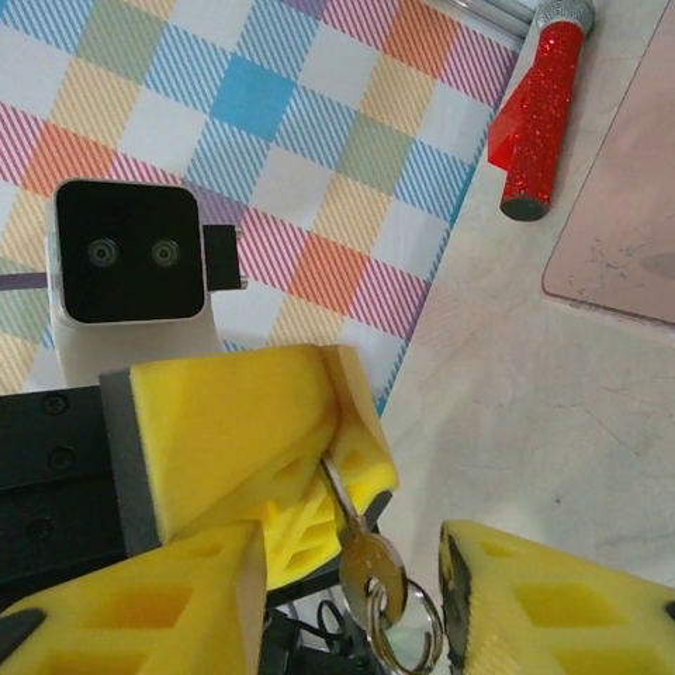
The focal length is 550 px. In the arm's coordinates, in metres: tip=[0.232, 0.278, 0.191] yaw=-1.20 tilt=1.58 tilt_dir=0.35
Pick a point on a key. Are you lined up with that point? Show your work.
Key: pixel (371, 561)
Spot straight below the gripper: (350, 547)
Gap right in the image ≈ 0.005 m
Gap up in the image ≈ -0.006 m
Image right, in the arm's axes = (cos(yaw), sin(yaw)) = (cos(-1.20), sin(-1.20)) = (0.362, -0.932)
Image up, in the arm's axes = (-sin(yaw), cos(yaw)) = (0.932, 0.362)
Move = gap right × image right + gap up × image up = 0.005 × (0.362, -0.932) + (-0.006) × (0.932, 0.362) = (-0.004, -0.007) m
New position = tip + move = (0.232, 0.278) + (-0.004, -0.007) = (0.228, 0.271) m
Distance to move = √((-0.004)² + (-0.007)²) = 0.008 m
Lined up (within 0.02 m)? 0.008 < 0.02, so yes
